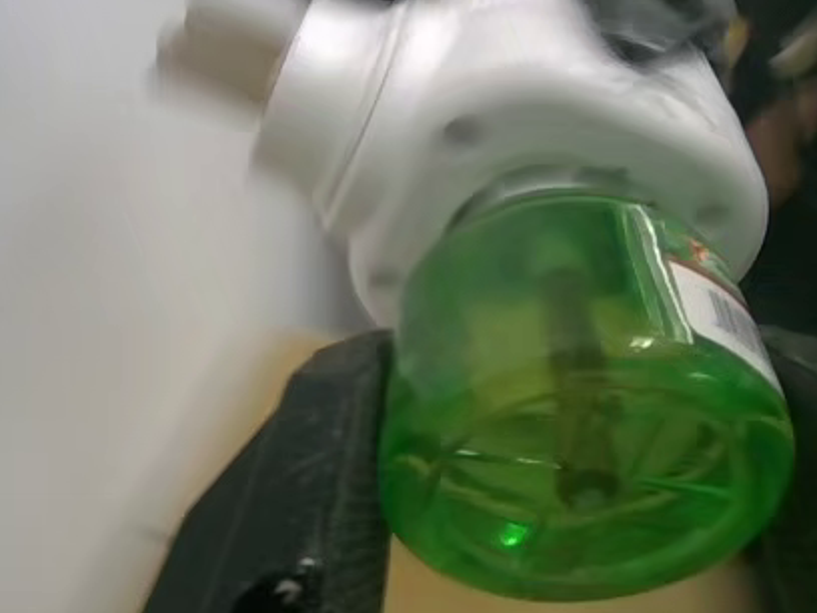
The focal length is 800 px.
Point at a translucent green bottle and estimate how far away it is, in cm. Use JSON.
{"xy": [587, 443], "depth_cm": 7.5}
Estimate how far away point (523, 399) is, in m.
0.070
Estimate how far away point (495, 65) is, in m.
0.094
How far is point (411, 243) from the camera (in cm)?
10.3
